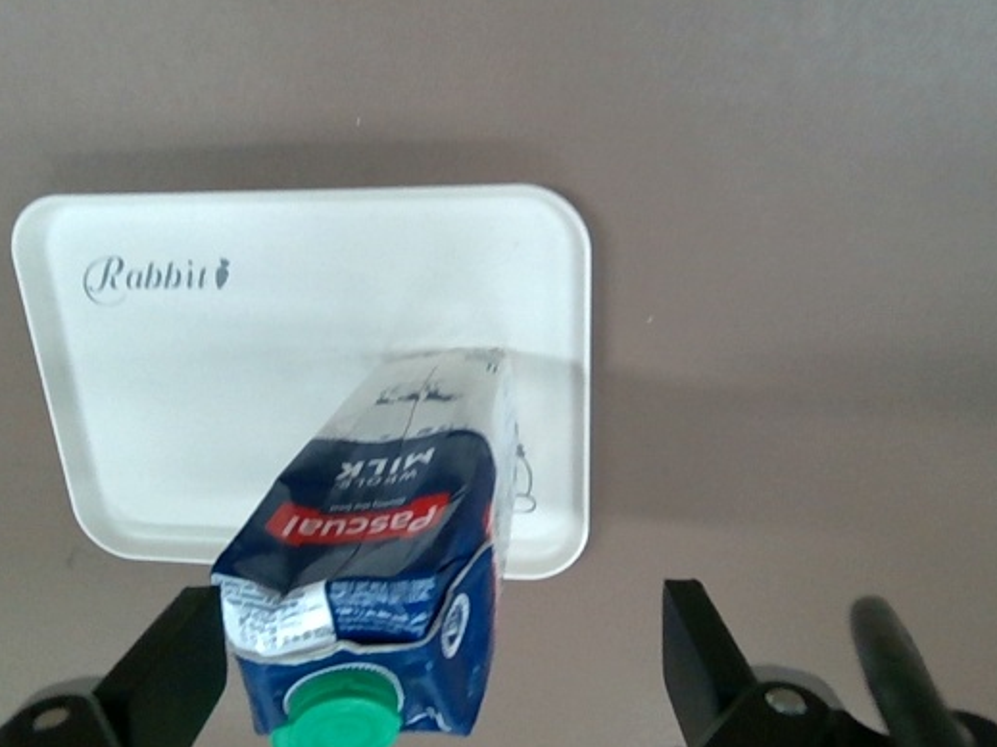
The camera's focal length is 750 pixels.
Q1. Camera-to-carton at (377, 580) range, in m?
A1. Approx. 0.196 m

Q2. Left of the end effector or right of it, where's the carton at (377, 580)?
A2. Left

